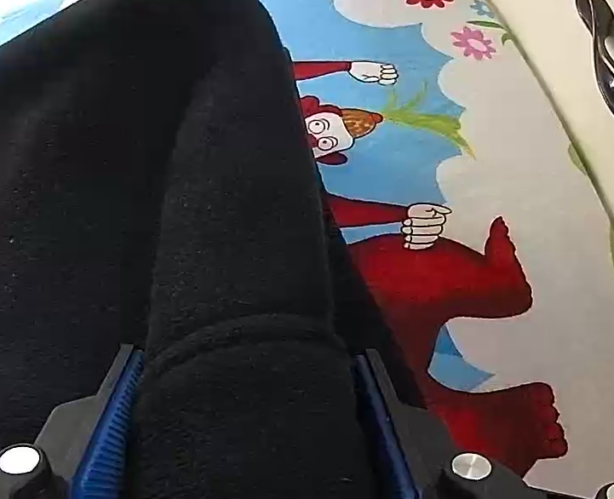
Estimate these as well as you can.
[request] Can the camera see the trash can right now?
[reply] No.
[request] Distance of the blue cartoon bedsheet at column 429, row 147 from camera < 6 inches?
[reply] No.
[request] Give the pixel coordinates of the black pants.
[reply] column 20, row 215
